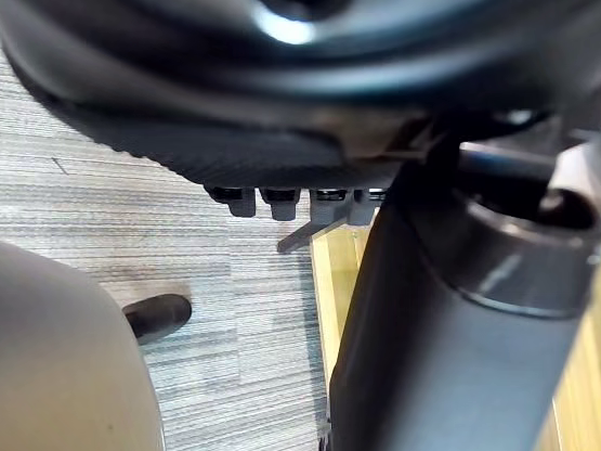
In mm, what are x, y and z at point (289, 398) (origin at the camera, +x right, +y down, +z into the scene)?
(-20, 318, 568)

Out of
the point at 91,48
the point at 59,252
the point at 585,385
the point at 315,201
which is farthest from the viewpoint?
the point at 59,252

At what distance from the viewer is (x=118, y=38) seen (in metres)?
0.043

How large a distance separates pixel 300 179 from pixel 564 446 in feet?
0.952

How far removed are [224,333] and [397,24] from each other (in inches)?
22.46

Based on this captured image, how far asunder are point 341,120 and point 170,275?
0.546m

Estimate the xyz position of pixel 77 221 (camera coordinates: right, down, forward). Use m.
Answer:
(-0.337, -0.005, 0.500)

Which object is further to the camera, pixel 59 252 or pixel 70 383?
pixel 59 252

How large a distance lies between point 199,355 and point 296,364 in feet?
0.583

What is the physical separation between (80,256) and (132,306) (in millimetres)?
107

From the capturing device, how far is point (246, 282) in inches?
23.06

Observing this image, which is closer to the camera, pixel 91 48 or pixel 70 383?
pixel 91 48

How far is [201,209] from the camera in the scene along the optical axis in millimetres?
583

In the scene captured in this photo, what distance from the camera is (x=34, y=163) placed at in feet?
1.622

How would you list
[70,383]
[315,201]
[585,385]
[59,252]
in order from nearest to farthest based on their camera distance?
[315,201] < [70,383] < [585,385] < [59,252]

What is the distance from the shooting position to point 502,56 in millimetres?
39

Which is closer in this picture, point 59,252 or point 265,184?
point 265,184

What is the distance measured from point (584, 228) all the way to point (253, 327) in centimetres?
57.7

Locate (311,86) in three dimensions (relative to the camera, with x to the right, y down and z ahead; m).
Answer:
(0.001, -0.018, 0.045)

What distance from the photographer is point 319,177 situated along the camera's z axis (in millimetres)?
62

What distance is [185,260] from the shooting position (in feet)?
1.811

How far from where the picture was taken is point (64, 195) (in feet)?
1.645

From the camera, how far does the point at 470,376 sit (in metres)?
0.038
